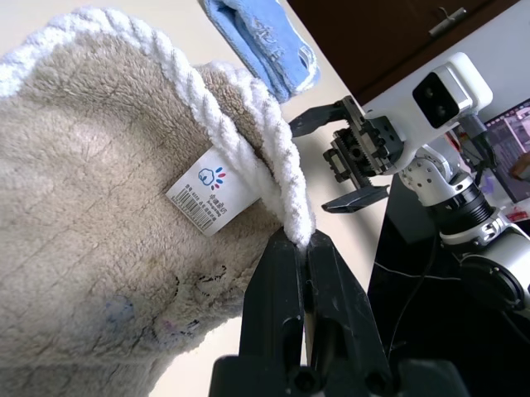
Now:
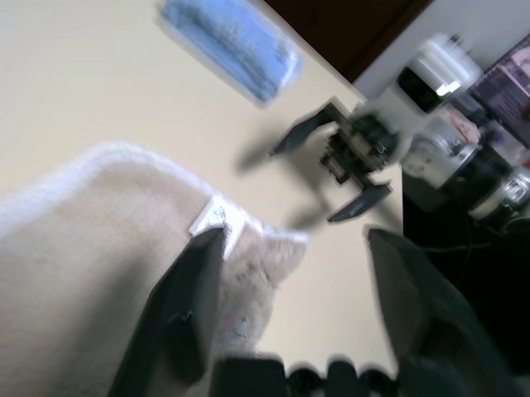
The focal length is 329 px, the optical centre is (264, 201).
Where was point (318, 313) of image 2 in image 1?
hidden
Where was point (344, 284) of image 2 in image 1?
hidden
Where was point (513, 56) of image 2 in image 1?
[517, 112]
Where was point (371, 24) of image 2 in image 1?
[394, 50]
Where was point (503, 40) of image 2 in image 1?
[512, 95]
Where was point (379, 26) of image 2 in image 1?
[401, 53]
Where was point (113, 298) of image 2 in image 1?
hidden
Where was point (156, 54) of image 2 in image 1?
[193, 32]
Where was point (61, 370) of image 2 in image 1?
hidden
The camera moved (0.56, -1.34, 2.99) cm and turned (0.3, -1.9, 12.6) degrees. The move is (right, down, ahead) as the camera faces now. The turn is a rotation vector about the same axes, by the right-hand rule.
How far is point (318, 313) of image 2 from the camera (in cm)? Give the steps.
Match in image 1: hidden, so can't triangulate
Estimated depth: about 28.2 cm
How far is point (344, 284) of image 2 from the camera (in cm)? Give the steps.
Match in image 1: hidden, so can't triangulate
Estimated depth: about 32.7 cm
